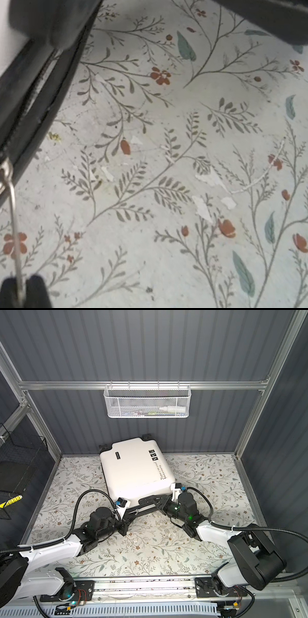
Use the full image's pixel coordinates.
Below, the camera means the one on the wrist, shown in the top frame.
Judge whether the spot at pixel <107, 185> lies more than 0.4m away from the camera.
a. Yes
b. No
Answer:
b
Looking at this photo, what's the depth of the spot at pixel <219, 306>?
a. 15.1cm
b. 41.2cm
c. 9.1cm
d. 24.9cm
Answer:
d
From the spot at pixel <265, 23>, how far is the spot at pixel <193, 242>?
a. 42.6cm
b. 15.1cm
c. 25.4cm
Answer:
b
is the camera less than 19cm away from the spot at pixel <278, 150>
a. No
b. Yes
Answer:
a
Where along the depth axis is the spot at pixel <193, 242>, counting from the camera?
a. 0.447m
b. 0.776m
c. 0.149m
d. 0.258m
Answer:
d
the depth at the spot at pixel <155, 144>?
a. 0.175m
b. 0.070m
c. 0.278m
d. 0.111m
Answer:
c
